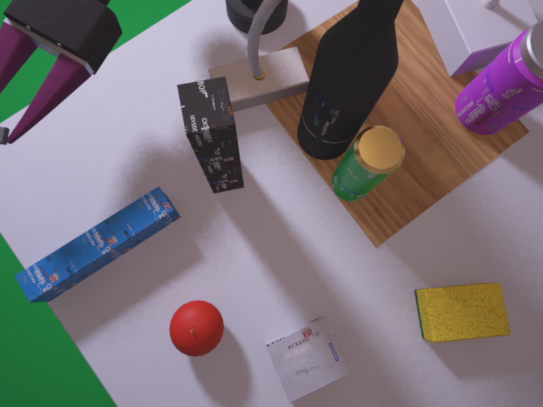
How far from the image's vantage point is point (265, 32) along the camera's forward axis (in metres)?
0.561

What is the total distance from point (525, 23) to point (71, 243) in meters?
0.651

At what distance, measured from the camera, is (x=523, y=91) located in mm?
430

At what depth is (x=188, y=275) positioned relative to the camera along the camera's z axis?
1.603ft

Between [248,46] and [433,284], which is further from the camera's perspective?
[433,284]

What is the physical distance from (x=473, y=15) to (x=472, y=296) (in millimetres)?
372

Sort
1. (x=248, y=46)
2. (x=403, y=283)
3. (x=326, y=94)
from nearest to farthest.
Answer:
(x=326, y=94), (x=248, y=46), (x=403, y=283)

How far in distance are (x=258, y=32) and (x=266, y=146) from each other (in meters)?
0.157

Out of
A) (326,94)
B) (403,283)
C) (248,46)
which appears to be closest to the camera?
(326,94)

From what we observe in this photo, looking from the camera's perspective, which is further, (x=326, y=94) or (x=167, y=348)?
(x=167, y=348)

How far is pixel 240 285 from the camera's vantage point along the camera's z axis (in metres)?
0.488

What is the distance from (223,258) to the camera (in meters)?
0.495

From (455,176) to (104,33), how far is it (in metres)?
0.470

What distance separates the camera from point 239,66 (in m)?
0.519

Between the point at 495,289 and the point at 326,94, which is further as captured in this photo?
the point at 495,289

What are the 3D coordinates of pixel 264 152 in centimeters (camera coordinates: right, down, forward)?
(-1.0, -7.0, 52.8)

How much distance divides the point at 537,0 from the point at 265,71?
17.84 inches

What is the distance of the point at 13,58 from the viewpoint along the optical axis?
1.284ft

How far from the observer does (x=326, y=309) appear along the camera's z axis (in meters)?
0.485

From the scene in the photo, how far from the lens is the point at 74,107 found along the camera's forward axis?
0.533 m

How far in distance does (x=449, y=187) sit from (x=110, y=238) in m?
0.445

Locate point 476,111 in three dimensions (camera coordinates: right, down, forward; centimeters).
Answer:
(27.0, -12.1, 50.2)

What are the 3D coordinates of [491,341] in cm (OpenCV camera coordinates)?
(27.9, 17.5, 48.3)
